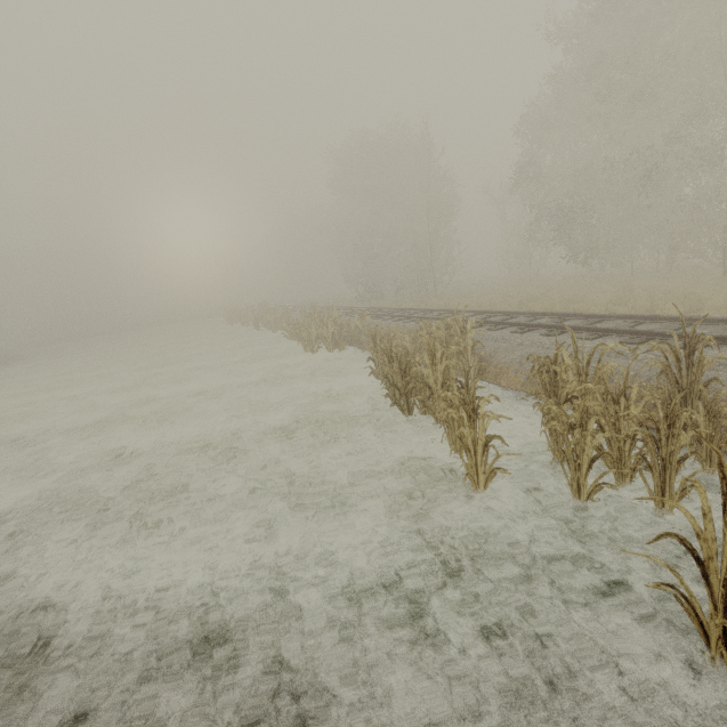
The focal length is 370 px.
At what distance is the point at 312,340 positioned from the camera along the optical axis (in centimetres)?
1591

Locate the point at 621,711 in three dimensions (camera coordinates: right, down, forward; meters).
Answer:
(1.81, 2.44, 2.57)

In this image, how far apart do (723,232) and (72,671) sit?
881 inches

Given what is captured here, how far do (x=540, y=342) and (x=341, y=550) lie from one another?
7304 millimetres

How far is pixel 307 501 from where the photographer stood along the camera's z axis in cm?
563

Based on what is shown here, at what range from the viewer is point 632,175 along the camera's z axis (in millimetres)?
18725

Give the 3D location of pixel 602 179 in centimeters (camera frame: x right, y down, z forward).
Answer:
(1327, -1023, 2033)

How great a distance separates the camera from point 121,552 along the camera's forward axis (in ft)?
16.6

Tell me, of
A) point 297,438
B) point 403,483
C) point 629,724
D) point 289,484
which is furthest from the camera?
point 297,438

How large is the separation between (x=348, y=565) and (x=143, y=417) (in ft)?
32.0

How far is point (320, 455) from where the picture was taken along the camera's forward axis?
7072mm

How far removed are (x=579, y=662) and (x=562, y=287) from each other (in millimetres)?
21250

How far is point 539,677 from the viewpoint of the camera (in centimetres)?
285

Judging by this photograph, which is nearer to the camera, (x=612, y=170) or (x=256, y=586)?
(x=256, y=586)

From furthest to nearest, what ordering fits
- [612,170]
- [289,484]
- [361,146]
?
1. [361,146]
2. [612,170]
3. [289,484]

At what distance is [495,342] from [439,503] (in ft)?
21.0

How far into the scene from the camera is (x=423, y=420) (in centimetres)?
768

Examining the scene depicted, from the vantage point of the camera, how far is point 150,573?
4594mm

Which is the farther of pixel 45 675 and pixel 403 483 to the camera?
pixel 403 483

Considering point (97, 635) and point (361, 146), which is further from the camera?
point (361, 146)

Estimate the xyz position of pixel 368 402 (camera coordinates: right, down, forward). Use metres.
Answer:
(0.12, 1.02, 9.62)

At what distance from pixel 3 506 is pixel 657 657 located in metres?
9.94
